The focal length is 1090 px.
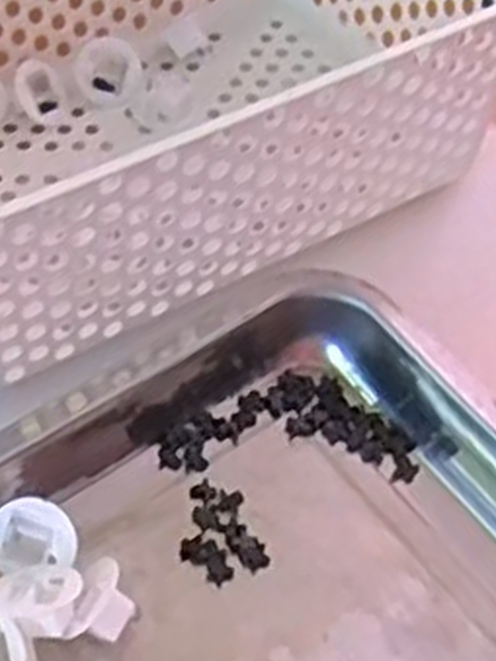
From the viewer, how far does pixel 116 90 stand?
0.601 m

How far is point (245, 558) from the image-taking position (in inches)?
17.34

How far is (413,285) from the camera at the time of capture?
531mm

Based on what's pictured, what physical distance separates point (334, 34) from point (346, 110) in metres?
0.193

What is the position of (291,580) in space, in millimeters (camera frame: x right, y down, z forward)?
(18, 102, 437)

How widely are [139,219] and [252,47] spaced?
23.9 centimetres

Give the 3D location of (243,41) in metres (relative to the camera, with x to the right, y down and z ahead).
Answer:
(-0.003, -0.165, 0.641)

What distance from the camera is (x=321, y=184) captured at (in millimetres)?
495

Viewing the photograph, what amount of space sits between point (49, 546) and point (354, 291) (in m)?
0.171

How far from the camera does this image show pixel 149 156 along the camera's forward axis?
0.410 m

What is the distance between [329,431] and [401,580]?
7.4 cm

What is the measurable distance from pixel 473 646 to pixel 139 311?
20.2 cm

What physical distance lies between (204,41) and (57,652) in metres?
0.357

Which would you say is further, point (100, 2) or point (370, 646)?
point (100, 2)

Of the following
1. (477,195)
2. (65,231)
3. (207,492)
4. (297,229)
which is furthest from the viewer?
(477,195)

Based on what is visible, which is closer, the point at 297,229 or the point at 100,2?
the point at 297,229

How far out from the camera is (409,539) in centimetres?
45.1

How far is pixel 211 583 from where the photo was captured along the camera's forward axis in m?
0.434

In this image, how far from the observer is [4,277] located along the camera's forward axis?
0.414 metres

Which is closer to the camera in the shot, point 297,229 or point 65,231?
point 65,231

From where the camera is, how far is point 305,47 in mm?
636

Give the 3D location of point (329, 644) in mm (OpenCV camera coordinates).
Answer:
(32, 124, 421)

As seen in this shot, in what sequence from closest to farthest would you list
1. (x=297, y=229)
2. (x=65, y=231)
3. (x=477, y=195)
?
(x=65, y=231)
(x=297, y=229)
(x=477, y=195)
